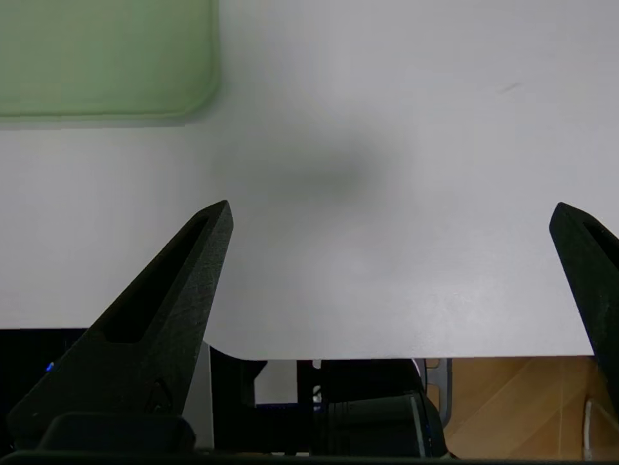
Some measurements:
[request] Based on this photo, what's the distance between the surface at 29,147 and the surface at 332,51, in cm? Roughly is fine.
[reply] approx. 22 centimetres
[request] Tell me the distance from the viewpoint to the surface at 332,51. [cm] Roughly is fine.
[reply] approx. 28 centimetres
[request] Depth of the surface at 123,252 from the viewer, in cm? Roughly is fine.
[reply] approx. 30 centimetres
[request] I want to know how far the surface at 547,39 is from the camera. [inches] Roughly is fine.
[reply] approx. 10 inches
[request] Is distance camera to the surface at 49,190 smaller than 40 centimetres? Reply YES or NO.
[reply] YES
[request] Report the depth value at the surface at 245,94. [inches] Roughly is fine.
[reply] approx. 11 inches
